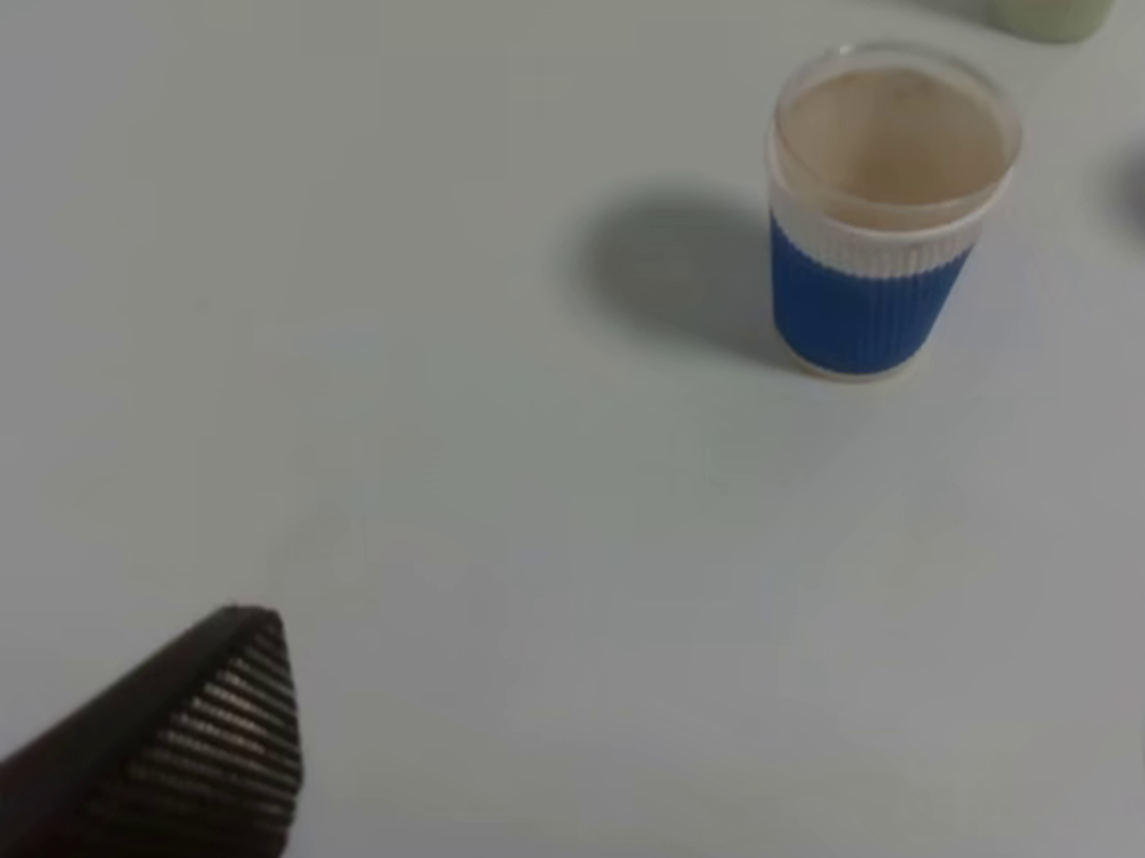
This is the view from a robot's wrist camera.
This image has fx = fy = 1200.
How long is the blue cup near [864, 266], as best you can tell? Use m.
Roughly 0.070 metres.
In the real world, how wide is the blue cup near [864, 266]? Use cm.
Roughly 4.3 centimetres.
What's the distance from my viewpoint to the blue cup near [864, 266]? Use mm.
Roughly 228 millimetres.
